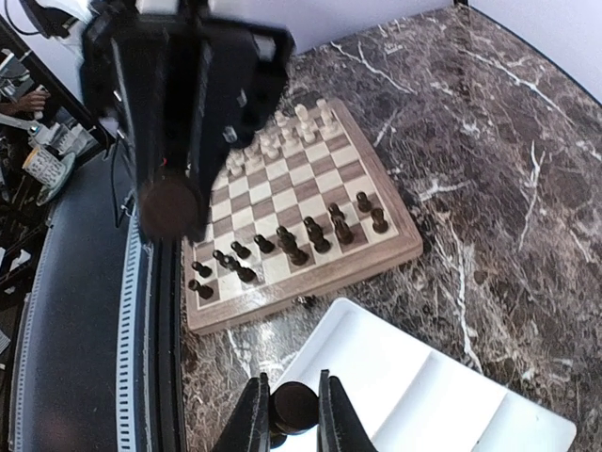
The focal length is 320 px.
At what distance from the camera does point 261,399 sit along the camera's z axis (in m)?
0.08

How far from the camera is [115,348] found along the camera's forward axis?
41.7 cm

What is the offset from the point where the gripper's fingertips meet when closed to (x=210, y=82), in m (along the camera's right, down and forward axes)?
(-0.030, -0.104, 0.012)

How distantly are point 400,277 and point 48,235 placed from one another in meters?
0.84

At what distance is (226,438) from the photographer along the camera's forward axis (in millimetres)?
60

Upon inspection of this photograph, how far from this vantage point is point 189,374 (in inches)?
14.12

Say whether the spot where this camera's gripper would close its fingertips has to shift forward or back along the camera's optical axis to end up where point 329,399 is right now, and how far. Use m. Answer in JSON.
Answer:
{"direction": "back", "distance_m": 0.017}

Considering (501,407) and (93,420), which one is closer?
(501,407)

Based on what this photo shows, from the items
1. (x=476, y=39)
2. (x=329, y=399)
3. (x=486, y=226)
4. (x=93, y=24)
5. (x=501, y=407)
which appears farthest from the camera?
(x=476, y=39)

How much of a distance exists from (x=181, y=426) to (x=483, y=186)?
1.534 feet

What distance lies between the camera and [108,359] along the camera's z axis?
1.351 feet

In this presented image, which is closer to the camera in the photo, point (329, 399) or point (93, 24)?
point (329, 399)

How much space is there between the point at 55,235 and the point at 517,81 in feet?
3.40

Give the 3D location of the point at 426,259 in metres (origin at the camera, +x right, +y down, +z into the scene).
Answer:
(0.146, 0.035, 0.329)

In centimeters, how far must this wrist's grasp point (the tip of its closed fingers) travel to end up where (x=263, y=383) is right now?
1.3

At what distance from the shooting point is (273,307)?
351 mm

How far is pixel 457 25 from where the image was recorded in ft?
1.74

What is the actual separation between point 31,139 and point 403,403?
1.51 metres

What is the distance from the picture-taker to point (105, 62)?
0.358 ft

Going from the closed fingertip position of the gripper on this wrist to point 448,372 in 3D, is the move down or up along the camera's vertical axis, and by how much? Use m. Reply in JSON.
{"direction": "down", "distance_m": 0.085}

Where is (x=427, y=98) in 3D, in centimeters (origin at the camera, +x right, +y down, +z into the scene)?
(21.2, -20.2, 45.0)

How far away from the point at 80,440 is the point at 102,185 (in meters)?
0.56

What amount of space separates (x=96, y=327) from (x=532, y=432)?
0.60m

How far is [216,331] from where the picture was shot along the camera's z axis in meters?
0.38

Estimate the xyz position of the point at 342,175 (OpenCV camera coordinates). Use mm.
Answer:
(63, -64, 397)

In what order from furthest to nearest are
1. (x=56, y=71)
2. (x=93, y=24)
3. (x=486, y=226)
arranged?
(x=56, y=71), (x=486, y=226), (x=93, y=24)

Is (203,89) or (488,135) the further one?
(488,135)
